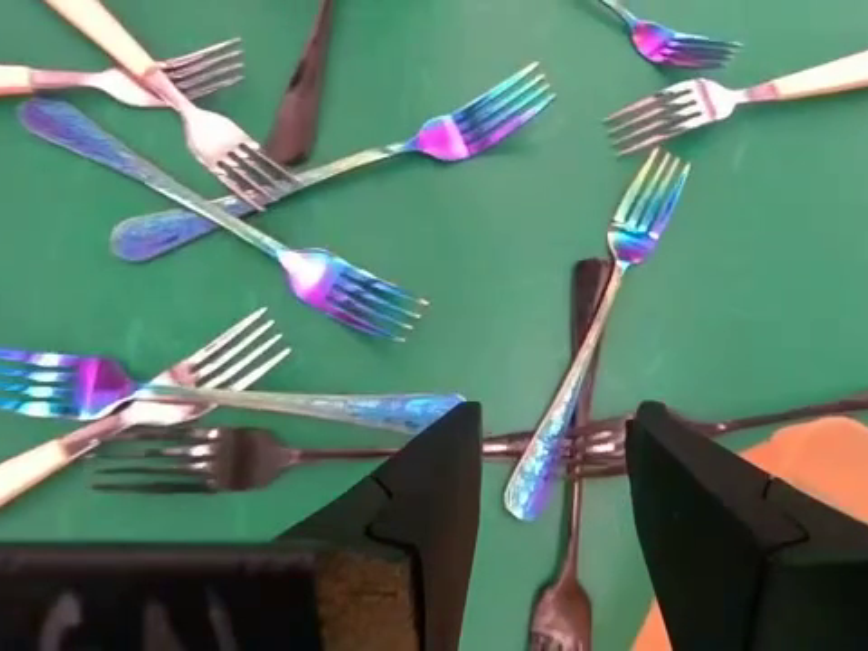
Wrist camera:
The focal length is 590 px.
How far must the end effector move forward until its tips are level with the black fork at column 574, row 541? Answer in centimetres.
~10.2 centimetres
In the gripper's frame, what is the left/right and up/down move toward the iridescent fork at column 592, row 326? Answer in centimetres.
3.1 centimetres to the right, 3.8 centimetres down
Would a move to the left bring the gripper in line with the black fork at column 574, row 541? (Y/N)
N
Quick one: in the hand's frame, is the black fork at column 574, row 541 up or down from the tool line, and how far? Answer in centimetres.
11.3 centimetres down
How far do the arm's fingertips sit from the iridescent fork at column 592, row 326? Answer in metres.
~0.163 metres
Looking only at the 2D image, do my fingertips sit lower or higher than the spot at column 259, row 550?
higher
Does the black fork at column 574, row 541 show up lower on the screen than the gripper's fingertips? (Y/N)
Y
